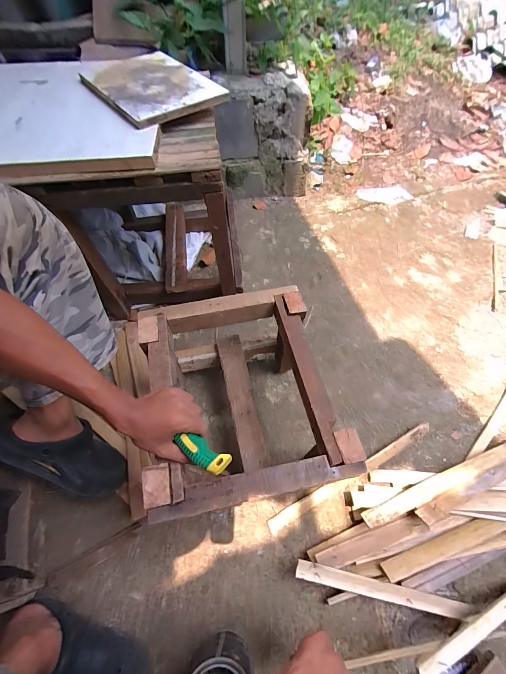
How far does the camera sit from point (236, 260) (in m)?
0.960

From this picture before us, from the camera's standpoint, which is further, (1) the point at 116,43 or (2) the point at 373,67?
(2) the point at 373,67

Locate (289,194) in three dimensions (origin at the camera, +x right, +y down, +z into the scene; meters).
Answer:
(0.161, -0.632, 1.348)

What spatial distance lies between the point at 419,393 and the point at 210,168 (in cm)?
77.4

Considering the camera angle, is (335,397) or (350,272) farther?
(350,272)

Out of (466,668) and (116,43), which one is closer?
(466,668)

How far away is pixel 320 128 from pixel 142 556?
6.148ft

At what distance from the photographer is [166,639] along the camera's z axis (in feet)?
1.887

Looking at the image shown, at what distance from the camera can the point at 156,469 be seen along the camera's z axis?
1.530 feet

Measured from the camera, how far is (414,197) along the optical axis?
1349 mm

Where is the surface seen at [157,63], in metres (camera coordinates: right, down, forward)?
(-0.221, -0.636, 0.707)

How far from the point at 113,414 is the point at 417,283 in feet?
3.462

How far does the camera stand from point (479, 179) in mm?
1416

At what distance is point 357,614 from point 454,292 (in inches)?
38.57

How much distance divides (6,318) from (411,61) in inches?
107.37

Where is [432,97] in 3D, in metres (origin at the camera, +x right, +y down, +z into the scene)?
(1.074, -1.434, 1.816)

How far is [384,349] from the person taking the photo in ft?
3.027

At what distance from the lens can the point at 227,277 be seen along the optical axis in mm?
811

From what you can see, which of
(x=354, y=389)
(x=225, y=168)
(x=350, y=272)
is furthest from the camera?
(x=225, y=168)

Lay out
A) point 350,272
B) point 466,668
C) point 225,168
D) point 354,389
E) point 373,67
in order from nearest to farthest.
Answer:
point 466,668 → point 354,389 → point 350,272 → point 225,168 → point 373,67

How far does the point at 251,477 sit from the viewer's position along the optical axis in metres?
0.466

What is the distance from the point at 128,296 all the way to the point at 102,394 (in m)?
0.580

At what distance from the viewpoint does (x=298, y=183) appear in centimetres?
130.9
